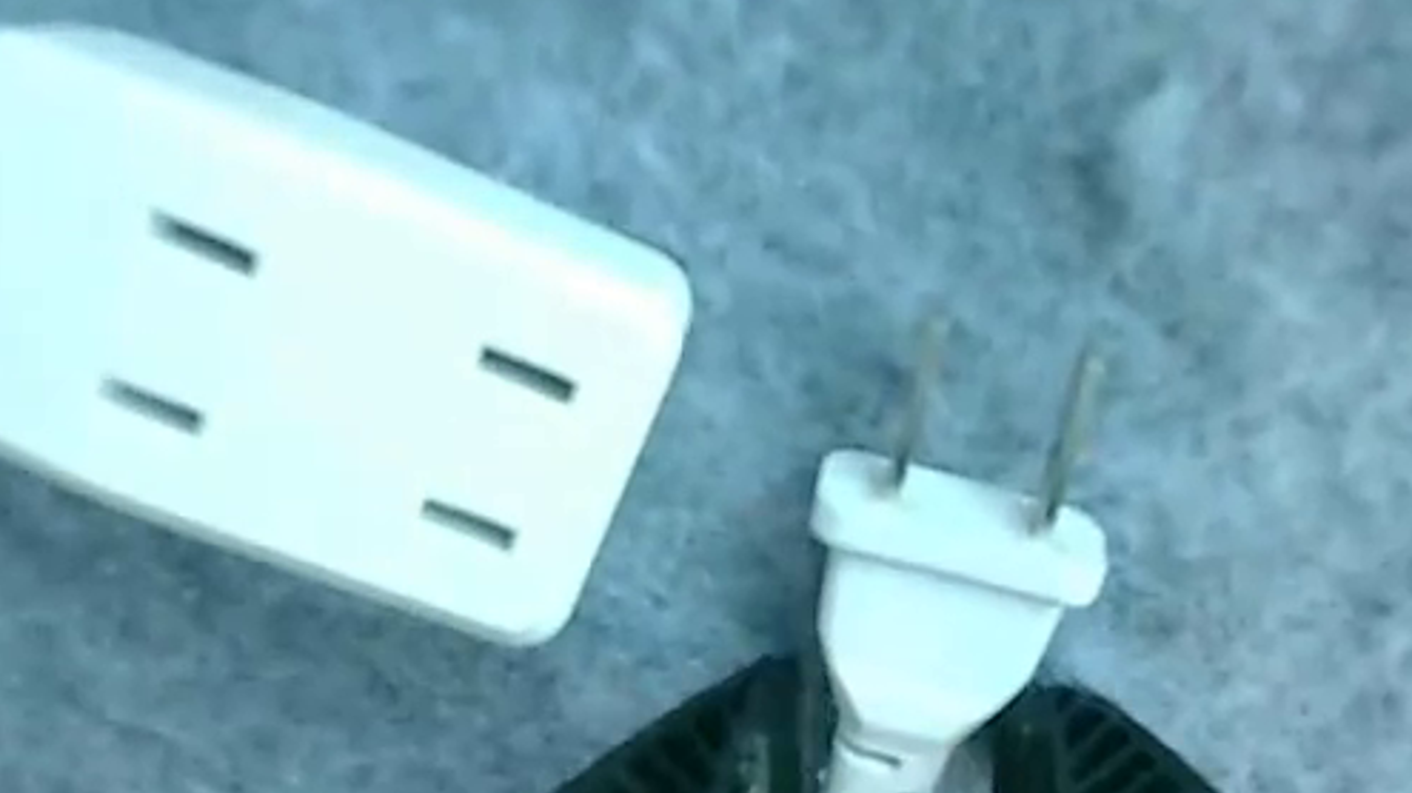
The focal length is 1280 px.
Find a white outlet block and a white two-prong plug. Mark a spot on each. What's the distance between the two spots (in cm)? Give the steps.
White outlet block: pixel (298, 332), depth ~ 8.8 cm
White two-prong plug: pixel (937, 600), depth ~ 10.1 cm
Offset in the image plane ~ 4.8 cm
Depth offset = 10.1 - 8.8 = 1.3 cm
Distance = sqrt(offset in the image plane**2 + depth offset**2) = sqrt(4.8**2 + 1.3**2) = 5.0 cm
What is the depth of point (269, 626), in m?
0.114
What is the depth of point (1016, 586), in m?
0.100
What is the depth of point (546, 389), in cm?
9.0
